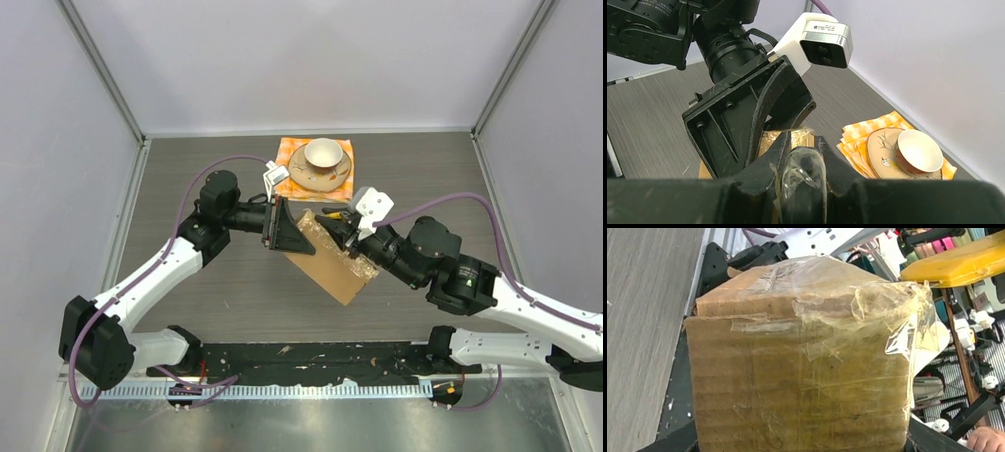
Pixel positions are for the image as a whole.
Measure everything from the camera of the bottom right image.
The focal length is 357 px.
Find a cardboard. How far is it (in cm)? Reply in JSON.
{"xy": [798, 430], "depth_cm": 8.4}
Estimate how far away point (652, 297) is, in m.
0.457
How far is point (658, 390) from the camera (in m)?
0.423
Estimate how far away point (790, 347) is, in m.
0.079
